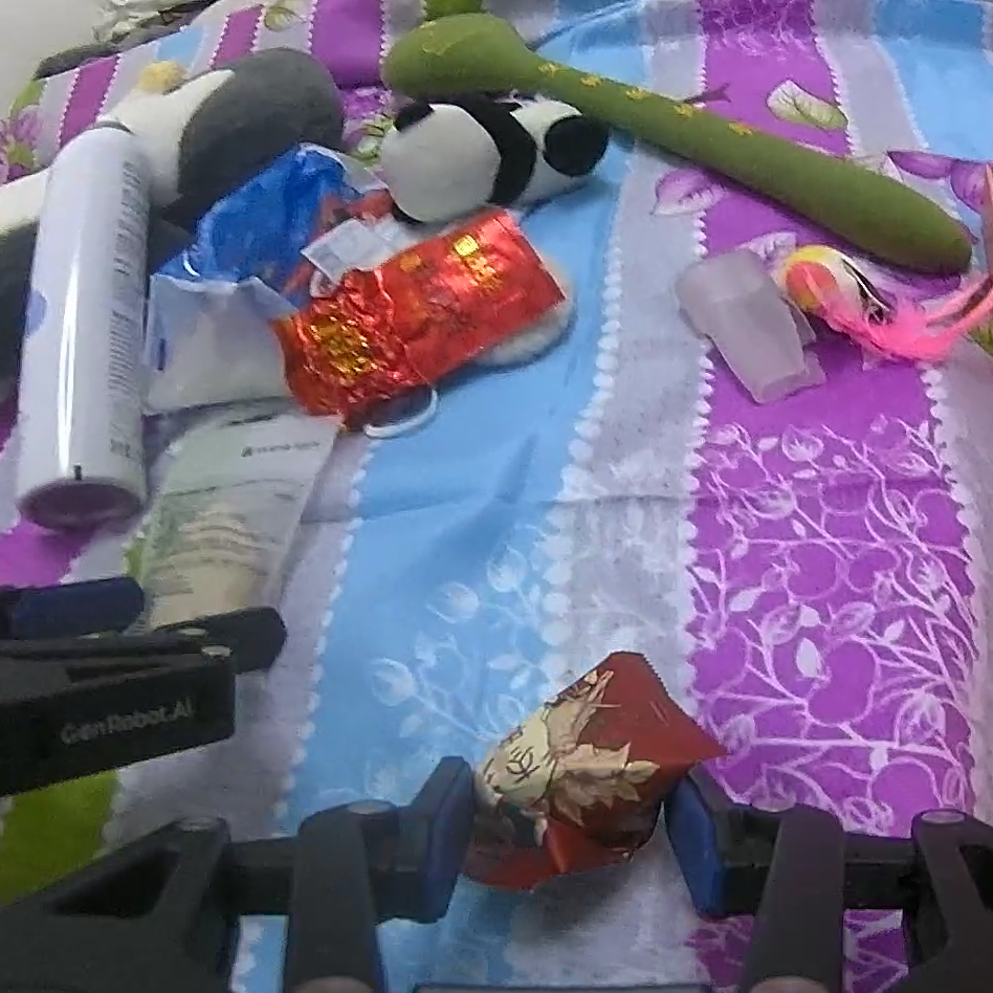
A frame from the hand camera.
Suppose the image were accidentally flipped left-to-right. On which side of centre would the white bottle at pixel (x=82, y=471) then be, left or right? right
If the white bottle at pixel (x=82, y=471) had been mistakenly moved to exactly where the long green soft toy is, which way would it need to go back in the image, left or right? left
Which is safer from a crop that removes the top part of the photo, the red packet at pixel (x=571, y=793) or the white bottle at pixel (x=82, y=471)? the red packet
